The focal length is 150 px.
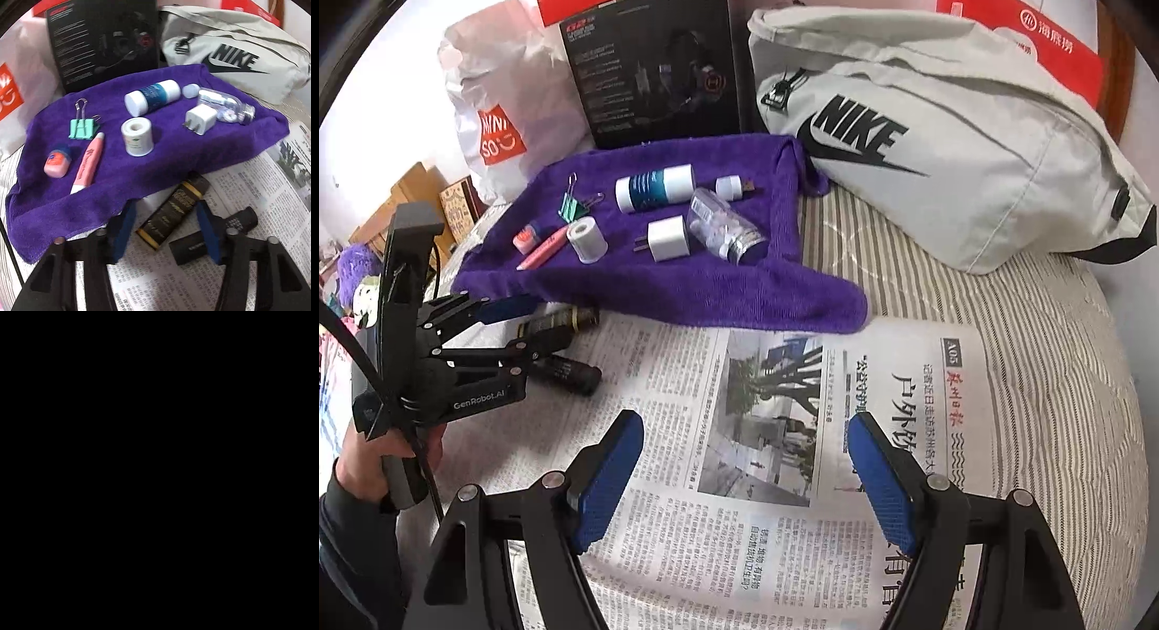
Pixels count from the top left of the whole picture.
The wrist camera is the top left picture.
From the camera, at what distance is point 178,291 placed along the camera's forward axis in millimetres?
74

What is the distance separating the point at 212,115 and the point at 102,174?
13.9cm

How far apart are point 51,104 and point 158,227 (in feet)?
0.876

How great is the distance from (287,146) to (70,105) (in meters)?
0.358

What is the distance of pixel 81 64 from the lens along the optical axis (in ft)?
0.713

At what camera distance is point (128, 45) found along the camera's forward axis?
0.741 feet

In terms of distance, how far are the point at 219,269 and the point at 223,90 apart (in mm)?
247

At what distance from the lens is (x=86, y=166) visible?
13.9cm

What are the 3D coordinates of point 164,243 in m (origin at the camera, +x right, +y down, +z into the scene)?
(0.006, 0.070, 0.101)

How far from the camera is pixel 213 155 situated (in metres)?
0.122

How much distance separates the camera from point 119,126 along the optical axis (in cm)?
19.2

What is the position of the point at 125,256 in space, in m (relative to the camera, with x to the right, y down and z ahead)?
(-0.026, 0.080, 0.096)

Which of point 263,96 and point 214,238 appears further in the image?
point 263,96

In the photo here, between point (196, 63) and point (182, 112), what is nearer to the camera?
point (182, 112)

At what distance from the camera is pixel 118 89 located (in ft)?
0.784

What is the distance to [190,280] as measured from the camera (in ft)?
0.262

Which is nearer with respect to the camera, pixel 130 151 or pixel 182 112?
pixel 130 151
